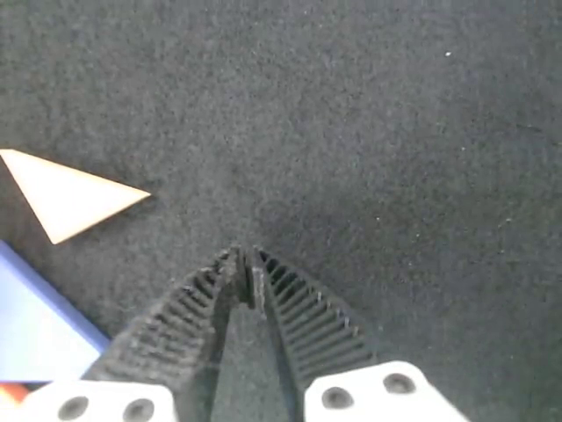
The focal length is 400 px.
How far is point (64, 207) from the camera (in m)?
0.133
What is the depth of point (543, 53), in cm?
13.4
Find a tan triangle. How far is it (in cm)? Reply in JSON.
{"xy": [68, 200], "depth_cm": 13.3}
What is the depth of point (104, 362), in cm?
8.1
